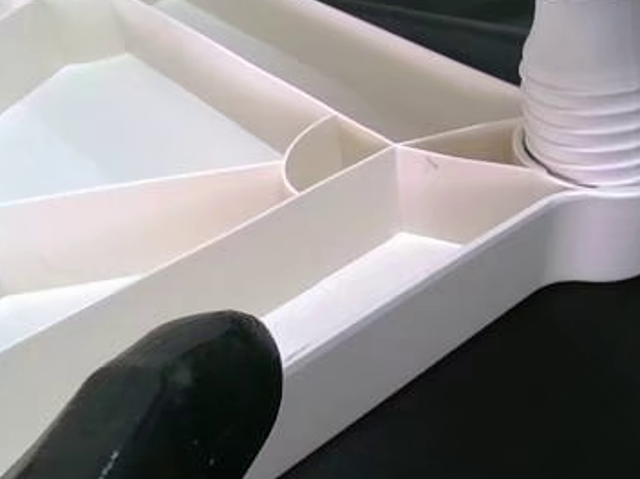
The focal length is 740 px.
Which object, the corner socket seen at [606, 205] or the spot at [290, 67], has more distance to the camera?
Farther: the spot at [290, 67]
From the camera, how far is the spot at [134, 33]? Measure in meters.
About 0.33 m.
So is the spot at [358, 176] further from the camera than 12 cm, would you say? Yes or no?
Yes
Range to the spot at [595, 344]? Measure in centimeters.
Estimated at 17 cm.
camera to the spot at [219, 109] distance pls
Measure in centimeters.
29 cm.
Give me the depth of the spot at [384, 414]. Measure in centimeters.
Roughly 17 cm.
